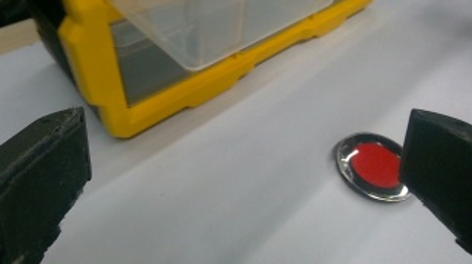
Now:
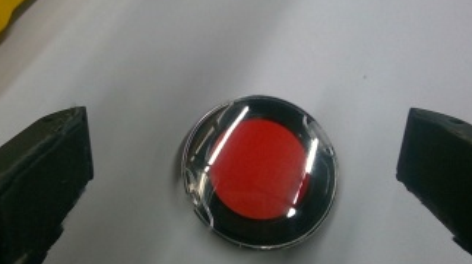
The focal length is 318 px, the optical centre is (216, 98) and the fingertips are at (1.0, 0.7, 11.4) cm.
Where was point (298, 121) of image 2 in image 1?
[398, 150]
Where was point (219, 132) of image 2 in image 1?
[358, 143]
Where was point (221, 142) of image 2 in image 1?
[358, 148]
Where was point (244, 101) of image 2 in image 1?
[370, 135]
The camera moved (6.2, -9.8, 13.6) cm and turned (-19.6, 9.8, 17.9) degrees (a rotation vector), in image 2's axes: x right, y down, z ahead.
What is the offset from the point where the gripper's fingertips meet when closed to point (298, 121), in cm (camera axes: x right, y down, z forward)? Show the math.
Match in image 1: (398, 150)
Lens distortion: small
With the camera's turn undone = (398, 150) rotated by (19.6, -9.8, -17.9) degrees = (326, -6)
Parallax in y = -6 - 121 = -127 px
Pixels from centre = -6 - 98 = -104 px
Depth = (focal length * move down - pixels from centre * move ahead) / parallax = (318 * (-9.8) - (-104) * 13.6) / (-127) = (-3116.4 - (-1414.4)) / (-127) = -1702 / (-127) = 13.4 cm
Right of the camera = (x - centre x) * depth / focal length = (298 - 216) * 13.4 / 318 = 3.5 cm
Down from the camera = (y - centre y) * depth / focal length = (121 - 98) * 13.4 / 318 = 1.0 cm
Offset = (right, down, depth) - fingertips = (3.5, 1.0, 13.4) - (1.0, 0.7, 11.4) = (2.5, 0.3, 2.0) cm
Would closing now pinch that exact spot? no
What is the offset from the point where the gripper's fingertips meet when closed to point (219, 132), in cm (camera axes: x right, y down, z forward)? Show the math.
Match in image 1: (358, 143)
Lens distortion: small
With the camera's turn undone = (358, 143) rotated by (19.6, -9.8, -17.9) degrees = (290, -2)
Parallax in y = -2 - 132 = -134 px
Pixels from centre = -2 - 98 = -100 px
Depth = (focal length * move down - pixels from centre * move ahead) / parallax = (318 * (-9.8) - (-100) * 13.6) / (-134) = (-3116.4 - (-1360)) / (-134) = -1756.4 / (-134) = 13.1 cm
Right of the camera = (x - centre x) * depth / focal length = (219 - 216) * 13.1 / 318 = 0.1 cm
Down from the camera = (y - centre y) * depth / focal length = (132 - 98) * 13.1 / 318 = 1.4 cm
Offset = (right, down, depth) - fingertips = (0.1, 1.4, 13.1) - (1.0, 0.7, 11.4) = (-0.9, 0.7, 1.7) cm
Would closing now pinch that exact spot? maybe
